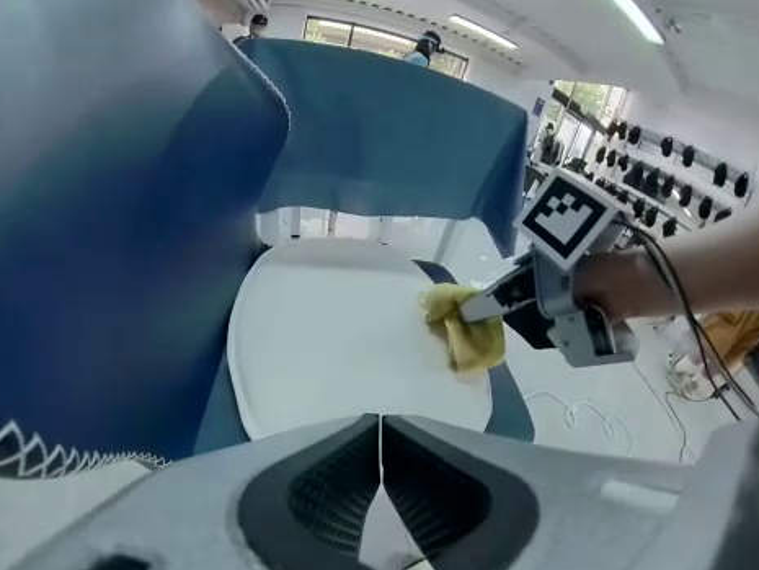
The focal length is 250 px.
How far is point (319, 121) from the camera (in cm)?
40.6
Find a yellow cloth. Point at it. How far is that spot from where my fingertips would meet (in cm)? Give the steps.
Where the fingertips would meet: pixel (397, 410), depth ~ 11.0 cm
Yellow cloth: pixel (474, 345), depth ~ 27.9 cm
Forward = object depth - fingertip depth = 27.9 - 11.0 = 16.9 cm
Right of the fingertips ~ 10.3 cm
Down from the fingertips ~ 0.5 cm
Distance = sqrt(forward**2 + right**2 + down**2) = sqrt(16.9**2 + 10.3**2 + 0.5**2) = 19.8 cm
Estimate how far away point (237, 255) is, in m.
0.305
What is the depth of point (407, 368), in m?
0.269
